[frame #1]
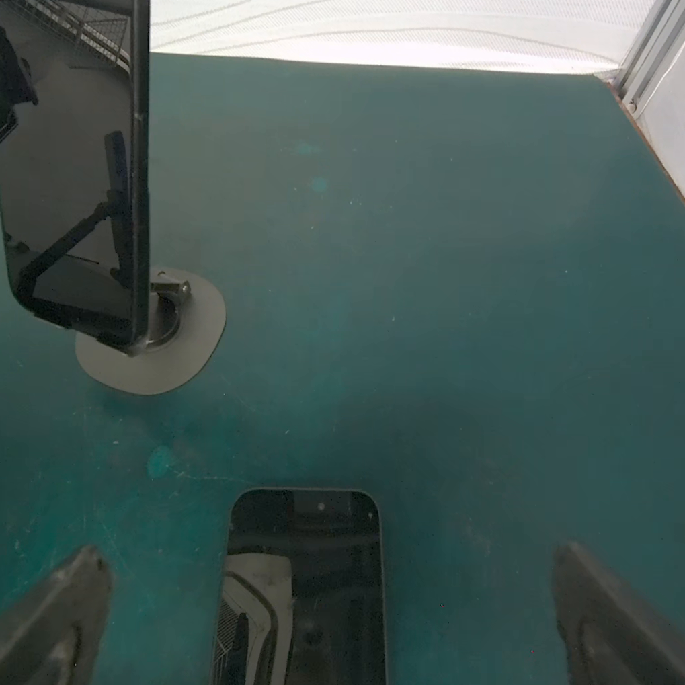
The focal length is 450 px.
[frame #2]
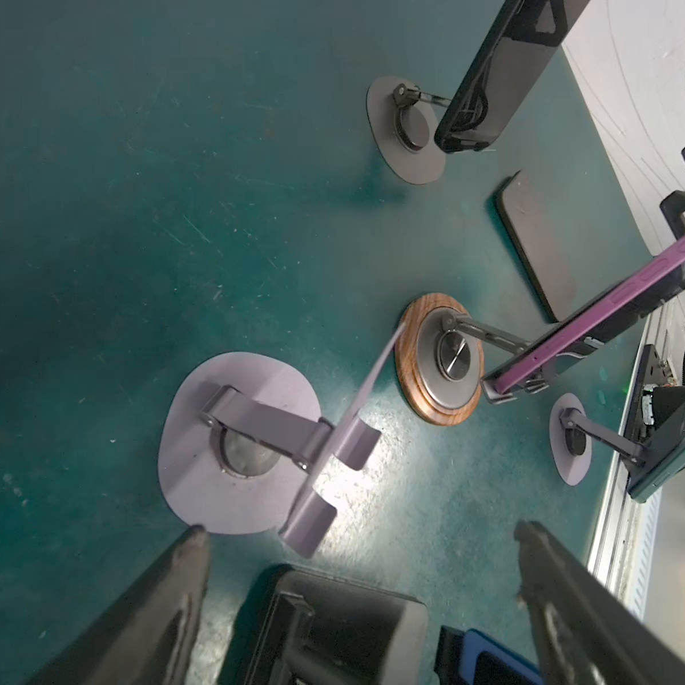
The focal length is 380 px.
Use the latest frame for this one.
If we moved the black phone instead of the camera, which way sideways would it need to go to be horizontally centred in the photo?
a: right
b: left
b
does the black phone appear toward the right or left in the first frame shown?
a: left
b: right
a
